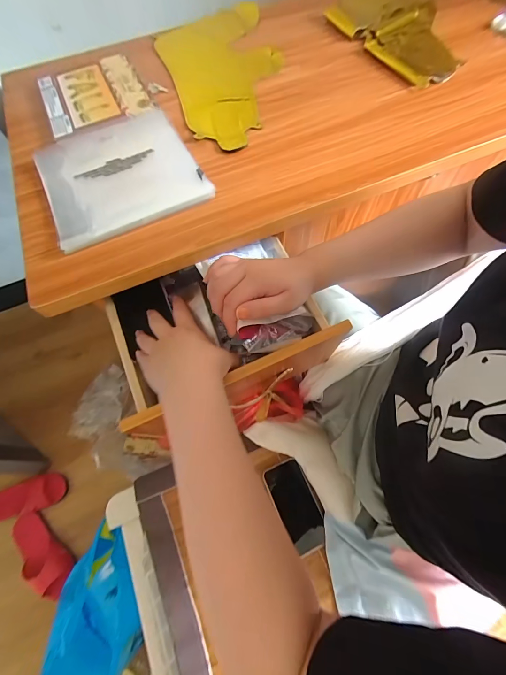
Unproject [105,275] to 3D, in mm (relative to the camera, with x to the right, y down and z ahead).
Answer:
(-175, -73, 355)

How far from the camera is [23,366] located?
1160mm

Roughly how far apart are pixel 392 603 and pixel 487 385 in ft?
1.38

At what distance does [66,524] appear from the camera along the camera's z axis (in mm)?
885

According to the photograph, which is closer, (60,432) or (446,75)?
(446,75)

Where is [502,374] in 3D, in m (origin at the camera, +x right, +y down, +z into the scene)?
(0.188, 0.028, 0.225)

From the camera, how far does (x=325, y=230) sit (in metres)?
0.48

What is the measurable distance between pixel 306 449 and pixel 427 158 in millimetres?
471

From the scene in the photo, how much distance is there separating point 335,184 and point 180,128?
253 millimetres

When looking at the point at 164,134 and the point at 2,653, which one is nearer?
the point at 164,134

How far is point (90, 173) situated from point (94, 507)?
0.92m

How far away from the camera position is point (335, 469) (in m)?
0.49

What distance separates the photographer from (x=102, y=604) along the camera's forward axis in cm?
78.7

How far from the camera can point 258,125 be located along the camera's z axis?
17.80 inches

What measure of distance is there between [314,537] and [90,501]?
2.234 feet

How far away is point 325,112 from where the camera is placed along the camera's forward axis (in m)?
0.45

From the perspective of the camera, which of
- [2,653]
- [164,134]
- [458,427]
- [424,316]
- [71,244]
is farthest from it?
[2,653]

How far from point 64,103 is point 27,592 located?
1.19 m

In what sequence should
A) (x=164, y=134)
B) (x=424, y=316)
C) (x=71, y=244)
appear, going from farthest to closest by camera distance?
(x=424, y=316) → (x=164, y=134) → (x=71, y=244)

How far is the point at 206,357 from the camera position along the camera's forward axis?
30.9 cm

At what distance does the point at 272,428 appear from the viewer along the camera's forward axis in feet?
1.72

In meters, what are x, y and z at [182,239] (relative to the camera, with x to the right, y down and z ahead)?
(-0.087, -0.123, 0.372)

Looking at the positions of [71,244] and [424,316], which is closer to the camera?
[71,244]
